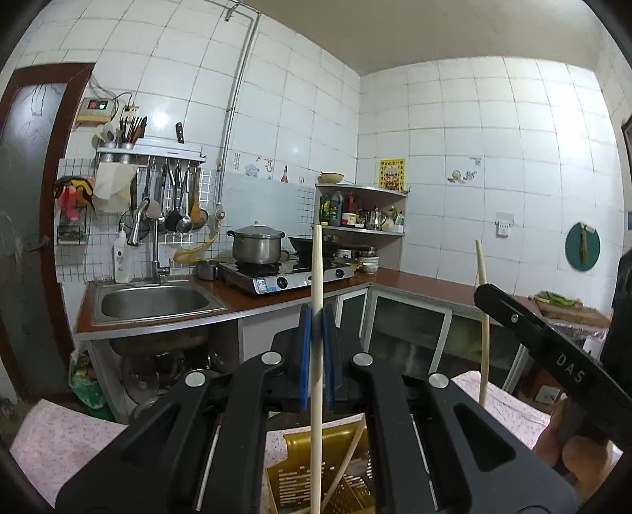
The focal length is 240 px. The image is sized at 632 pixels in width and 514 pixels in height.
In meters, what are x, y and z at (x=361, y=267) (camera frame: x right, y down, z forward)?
(0.345, 0.118, 1.815)

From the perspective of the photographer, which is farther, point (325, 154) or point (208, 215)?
point (325, 154)

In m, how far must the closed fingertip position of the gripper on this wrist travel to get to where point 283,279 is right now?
0.961

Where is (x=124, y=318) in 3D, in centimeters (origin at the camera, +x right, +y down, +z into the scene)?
(-63.9, 22.2, 60.9)

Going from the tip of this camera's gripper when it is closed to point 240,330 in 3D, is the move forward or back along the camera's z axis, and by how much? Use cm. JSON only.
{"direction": "forward", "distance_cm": 73.4}

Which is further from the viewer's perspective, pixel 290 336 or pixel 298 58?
pixel 298 58

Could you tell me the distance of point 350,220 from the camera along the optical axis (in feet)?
5.910

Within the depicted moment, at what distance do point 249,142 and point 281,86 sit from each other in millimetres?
546

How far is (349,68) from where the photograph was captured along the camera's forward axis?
1968 mm

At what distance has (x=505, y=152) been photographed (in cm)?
128.4

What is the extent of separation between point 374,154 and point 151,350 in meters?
2.182

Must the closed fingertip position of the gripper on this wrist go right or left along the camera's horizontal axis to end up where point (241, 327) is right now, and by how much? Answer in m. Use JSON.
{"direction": "left", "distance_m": 0.280}

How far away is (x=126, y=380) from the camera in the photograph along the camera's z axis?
2.825ft

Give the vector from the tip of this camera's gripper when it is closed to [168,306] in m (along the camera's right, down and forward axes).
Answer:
(-0.557, 0.171, 0.658)

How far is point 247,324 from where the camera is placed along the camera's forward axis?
0.943 metres

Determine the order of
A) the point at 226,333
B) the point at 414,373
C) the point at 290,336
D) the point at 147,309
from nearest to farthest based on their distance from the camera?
1. the point at 290,336
2. the point at 147,309
3. the point at 226,333
4. the point at 414,373

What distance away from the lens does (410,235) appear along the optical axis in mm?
1885

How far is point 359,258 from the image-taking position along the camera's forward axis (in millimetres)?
1985

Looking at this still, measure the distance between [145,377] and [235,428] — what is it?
130.8cm

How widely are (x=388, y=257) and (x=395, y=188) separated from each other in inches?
23.26

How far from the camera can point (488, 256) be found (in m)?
1.448

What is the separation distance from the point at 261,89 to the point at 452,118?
1.486m

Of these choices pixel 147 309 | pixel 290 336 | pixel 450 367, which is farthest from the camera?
pixel 450 367

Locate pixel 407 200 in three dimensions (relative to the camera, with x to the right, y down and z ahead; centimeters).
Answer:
(75.4, -42.6, 188.3)

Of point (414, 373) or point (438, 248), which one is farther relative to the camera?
point (438, 248)

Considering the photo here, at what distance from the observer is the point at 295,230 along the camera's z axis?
1.778 metres

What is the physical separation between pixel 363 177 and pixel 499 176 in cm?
122.6
